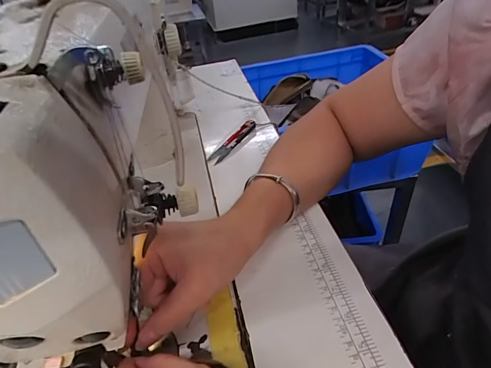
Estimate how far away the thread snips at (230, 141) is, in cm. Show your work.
Opposite edges: (208, 162), (251, 119)
Physical span ~ 8.9 cm
Span in the image = sqrt((251 - 208)**2 + (162 - 119)**2) = 61 px
Focal length ~ 340 px
Distance from the camera = focal length * physical span / span in the image = 340 * 8.9 / 61 = 49.6 cm
